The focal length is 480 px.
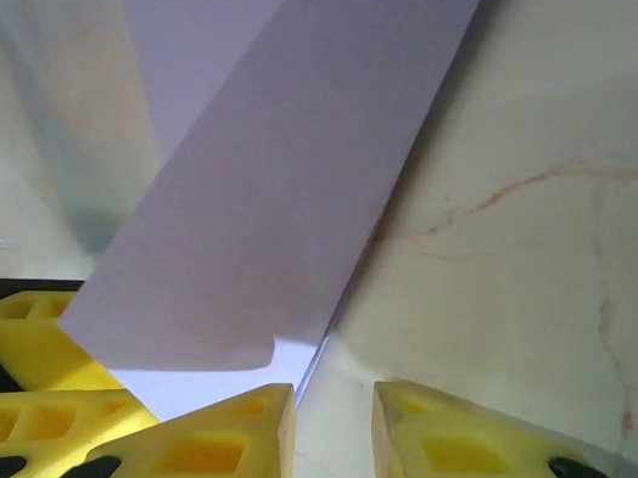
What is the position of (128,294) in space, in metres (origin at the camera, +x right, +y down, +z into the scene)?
(-0.040, 0.012, 0.100)

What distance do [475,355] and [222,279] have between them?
51 mm

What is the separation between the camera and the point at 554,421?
70 millimetres

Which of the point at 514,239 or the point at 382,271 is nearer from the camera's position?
the point at 514,239

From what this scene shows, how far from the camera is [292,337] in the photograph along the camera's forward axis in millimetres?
103

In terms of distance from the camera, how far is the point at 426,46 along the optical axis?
2.38 inches

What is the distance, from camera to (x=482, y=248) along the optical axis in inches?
2.65

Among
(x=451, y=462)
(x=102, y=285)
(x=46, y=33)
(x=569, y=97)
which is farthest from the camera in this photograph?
(x=46, y=33)

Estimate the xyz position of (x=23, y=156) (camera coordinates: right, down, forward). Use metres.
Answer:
(-0.140, -0.039, 0.228)

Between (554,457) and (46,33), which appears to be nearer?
(554,457)

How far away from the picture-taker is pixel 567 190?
0.183 ft

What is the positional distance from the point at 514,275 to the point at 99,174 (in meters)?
0.145

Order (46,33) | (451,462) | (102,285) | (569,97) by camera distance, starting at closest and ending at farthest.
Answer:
(569,97)
(451,462)
(102,285)
(46,33)

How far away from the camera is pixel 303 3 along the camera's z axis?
0.234ft

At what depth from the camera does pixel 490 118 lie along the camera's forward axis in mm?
59

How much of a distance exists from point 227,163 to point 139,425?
7.7 centimetres

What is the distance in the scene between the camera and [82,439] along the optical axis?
11.4 centimetres

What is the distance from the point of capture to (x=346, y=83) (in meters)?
0.071

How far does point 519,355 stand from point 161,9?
0.314 ft

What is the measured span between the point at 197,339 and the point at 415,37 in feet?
0.248

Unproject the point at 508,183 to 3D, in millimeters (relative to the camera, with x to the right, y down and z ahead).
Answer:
(24, -7, 61)

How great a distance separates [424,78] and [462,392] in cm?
5.2

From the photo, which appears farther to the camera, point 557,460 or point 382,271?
point 382,271
